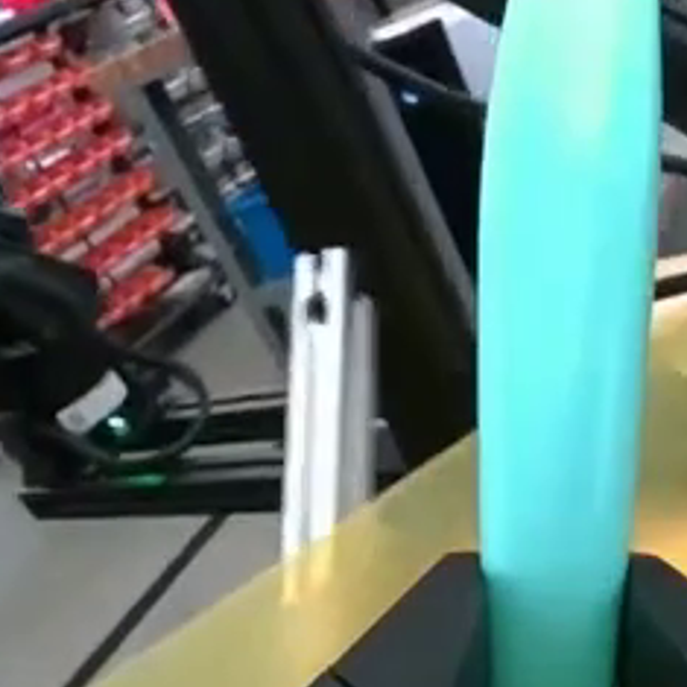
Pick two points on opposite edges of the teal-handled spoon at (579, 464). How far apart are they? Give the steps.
Physical size ≈ 1.6 cm
Edge pixels: (478, 459), (638, 467)
Apparent size = √((638 − 478)² + (467 − 459)²) = 160 px
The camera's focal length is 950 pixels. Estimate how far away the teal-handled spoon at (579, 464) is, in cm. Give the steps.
Distance = focal length × physical size / apparent size = 950 × 1.6 / 160 = 9.5 cm
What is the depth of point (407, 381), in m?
0.308
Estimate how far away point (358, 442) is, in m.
0.294
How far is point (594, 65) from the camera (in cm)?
9.4
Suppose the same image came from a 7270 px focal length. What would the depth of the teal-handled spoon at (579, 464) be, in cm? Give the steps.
Distance = focal length × physical size / apparent size = 7270 × 1.6 / 160 = 72.7 cm
